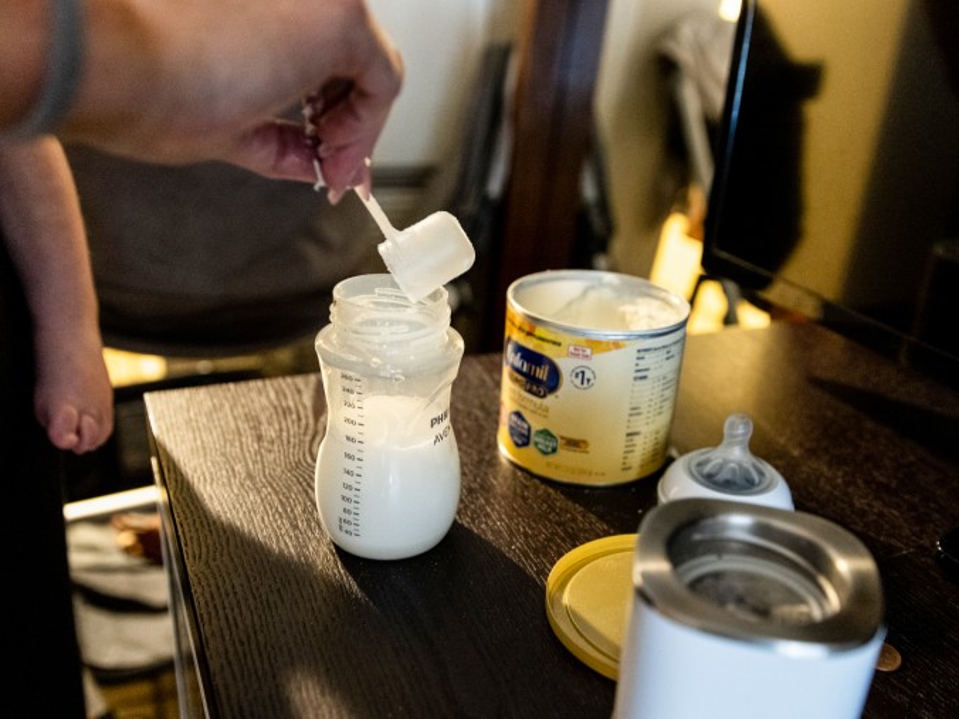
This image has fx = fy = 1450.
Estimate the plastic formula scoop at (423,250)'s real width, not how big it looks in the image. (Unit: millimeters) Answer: 42 millimetres
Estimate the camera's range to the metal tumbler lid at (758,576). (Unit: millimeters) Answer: 539 millimetres
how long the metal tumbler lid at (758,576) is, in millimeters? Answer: 93 millimetres
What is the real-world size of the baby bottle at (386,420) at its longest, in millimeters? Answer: 135 millimetres
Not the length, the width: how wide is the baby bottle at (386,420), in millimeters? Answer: 59 millimetres
